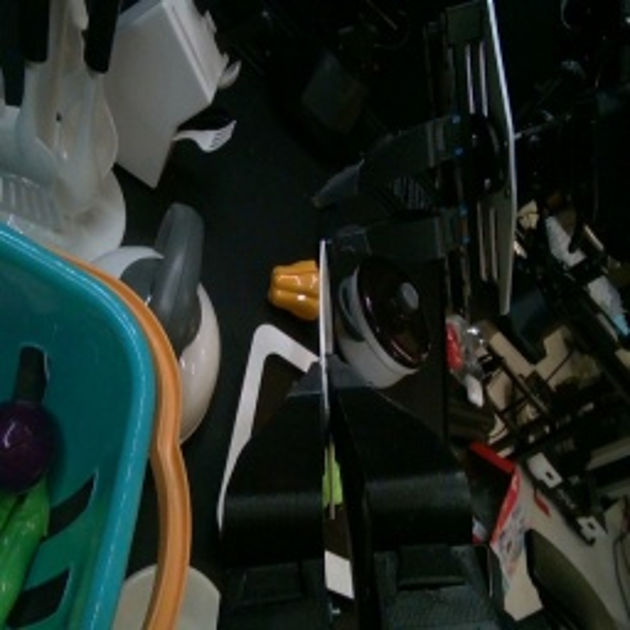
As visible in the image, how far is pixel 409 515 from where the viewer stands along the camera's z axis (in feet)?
0.232

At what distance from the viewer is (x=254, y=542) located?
0.070 m

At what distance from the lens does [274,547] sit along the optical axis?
0.070 metres

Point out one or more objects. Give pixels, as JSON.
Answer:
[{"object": "blade", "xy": [323, 306]}]
